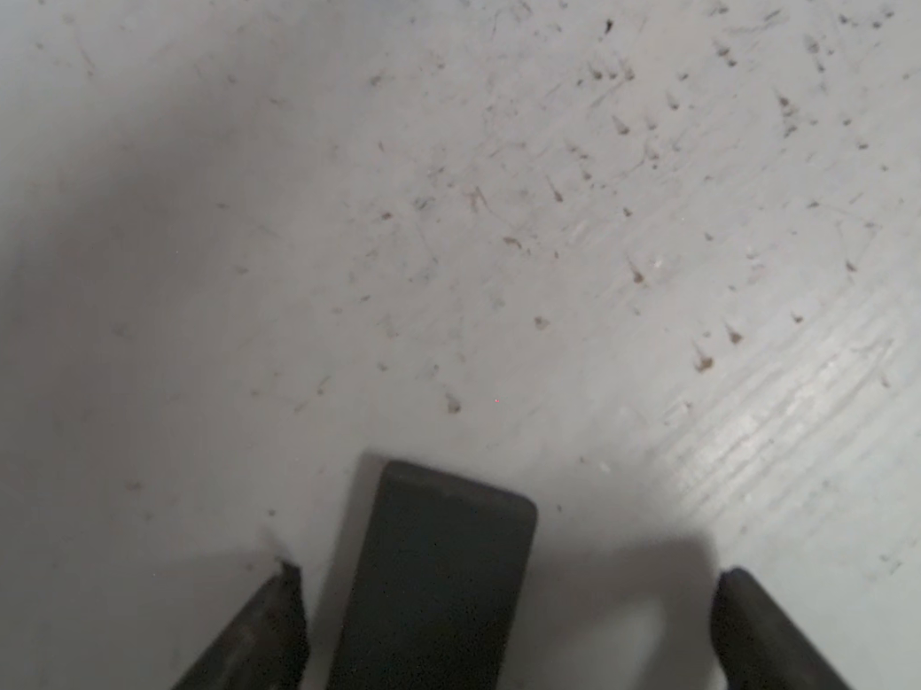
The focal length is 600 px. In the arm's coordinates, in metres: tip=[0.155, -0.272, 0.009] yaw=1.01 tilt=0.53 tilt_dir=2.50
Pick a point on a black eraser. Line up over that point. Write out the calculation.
Black eraser: pixel (423, 635)
Spot straight below the gripper: (503, 598)
Gap right in the picture: about -0.013 m
Gap up in the picture: about -0.002 m
Picture right, in the arm's axes = (cos(yaw), sin(yaw)) = (cos(1.01), sin(1.01)) = (0.532, 0.847)
Picture up, in the arm's axes = (-sin(yaw), cos(yaw)) = (-0.847, 0.532)
Move = gap right * picture right + gap up * picture up = -0.013 * (0.532, 0.847) + (-0.002) * (-0.847, 0.532) = (-0.005, -0.012) m
New position = tip + move = (0.155, -0.272) + (-0.005, -0.012) = (0.150, -0.284) m
Length of the move = sqrt((-0.005)^2 + (-0.012)^2) = 0.013 m
Lined up already (within 0.02 m)? 0.013 < 0.02, so yes
